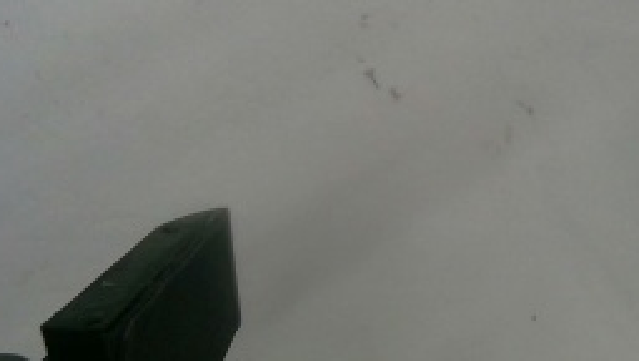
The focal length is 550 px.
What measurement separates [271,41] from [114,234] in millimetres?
83

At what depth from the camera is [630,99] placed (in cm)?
20.4

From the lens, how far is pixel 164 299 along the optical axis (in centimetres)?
7.7

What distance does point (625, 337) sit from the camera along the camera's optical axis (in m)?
0.199

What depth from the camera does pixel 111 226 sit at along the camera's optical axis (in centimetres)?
18.7

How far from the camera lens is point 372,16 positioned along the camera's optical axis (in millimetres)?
197

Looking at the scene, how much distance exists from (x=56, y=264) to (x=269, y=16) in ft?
0.350

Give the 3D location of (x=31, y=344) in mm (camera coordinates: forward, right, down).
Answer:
(183, -89, 52)

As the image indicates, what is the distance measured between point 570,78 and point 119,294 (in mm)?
186

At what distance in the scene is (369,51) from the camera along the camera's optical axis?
0.644 ft

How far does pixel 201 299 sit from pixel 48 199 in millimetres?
117

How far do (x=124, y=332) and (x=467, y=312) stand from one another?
0.152 metres

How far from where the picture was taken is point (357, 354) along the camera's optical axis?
19.1cm

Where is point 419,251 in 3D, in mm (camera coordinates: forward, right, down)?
(194, 37, 26)

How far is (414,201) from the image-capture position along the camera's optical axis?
0.195 metres

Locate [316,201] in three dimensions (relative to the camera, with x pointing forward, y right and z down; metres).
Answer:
(0.192, 0.000, 0.008)

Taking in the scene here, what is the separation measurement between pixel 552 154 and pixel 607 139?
0.025 metres

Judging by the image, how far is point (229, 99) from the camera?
0.192 meters
